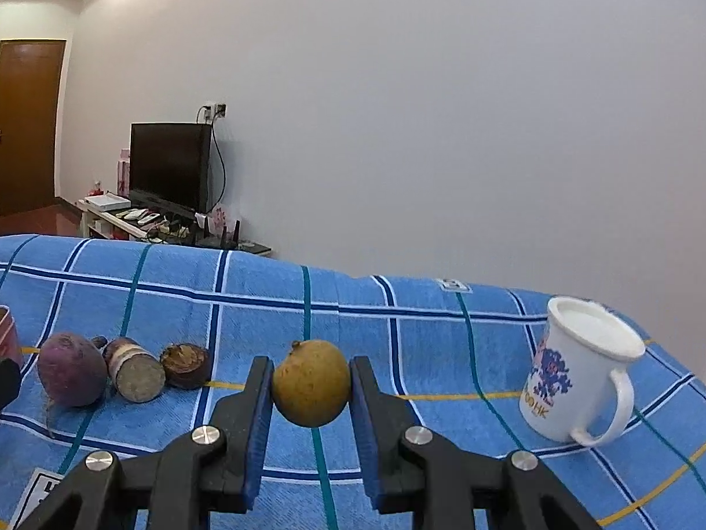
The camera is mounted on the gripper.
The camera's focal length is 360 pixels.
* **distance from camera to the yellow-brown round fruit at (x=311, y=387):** 4.1 inches.
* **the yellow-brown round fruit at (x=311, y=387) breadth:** 1.0 inches.
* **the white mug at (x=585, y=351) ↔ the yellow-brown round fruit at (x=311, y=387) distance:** 8.7 inches.
